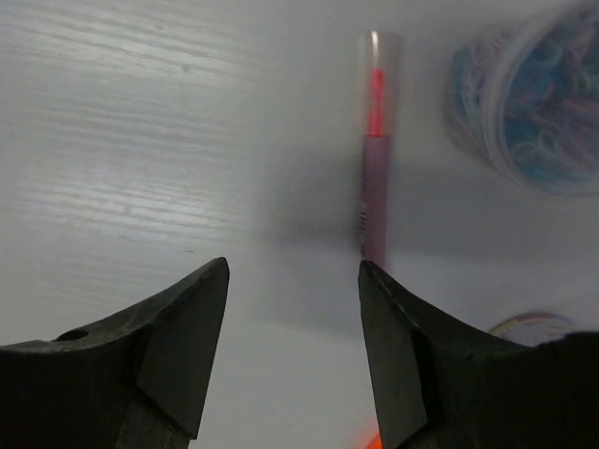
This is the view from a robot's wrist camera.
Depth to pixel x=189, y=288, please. Pixel x=189, y=288 sits 0.109m from the camera.
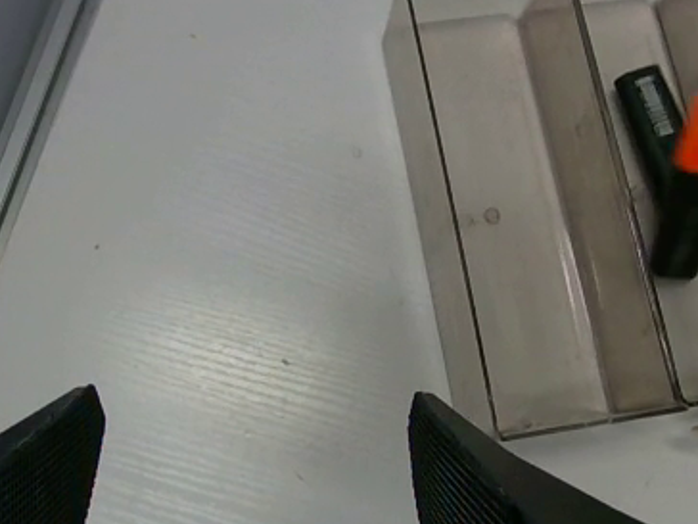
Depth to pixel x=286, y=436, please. Pixel x=286, y=436 sits 0.355m from the camera.
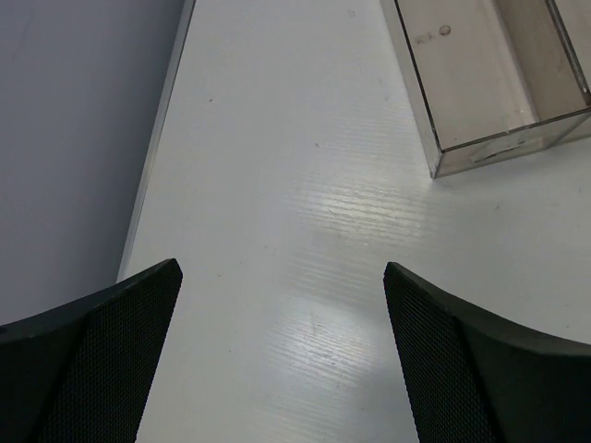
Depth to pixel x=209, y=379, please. Pixel x=209, y=379 sits 0.295m from the camera.
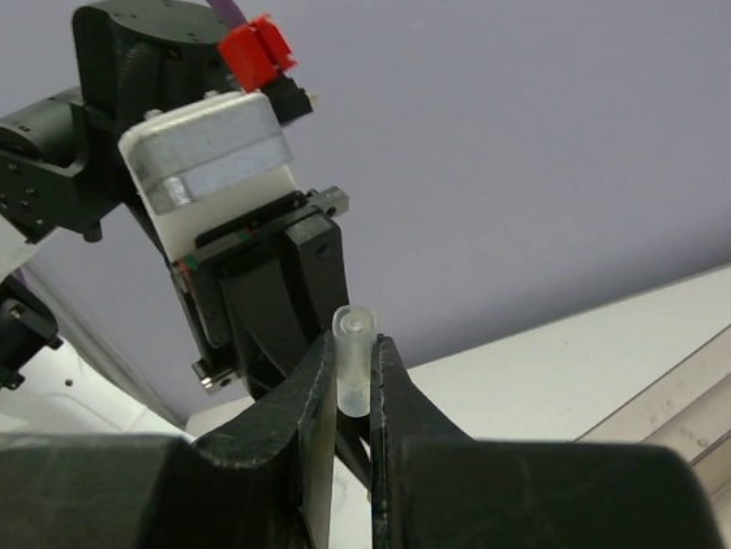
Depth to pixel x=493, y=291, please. Pixel x=493, y=291 sits 0.714m from the camera.
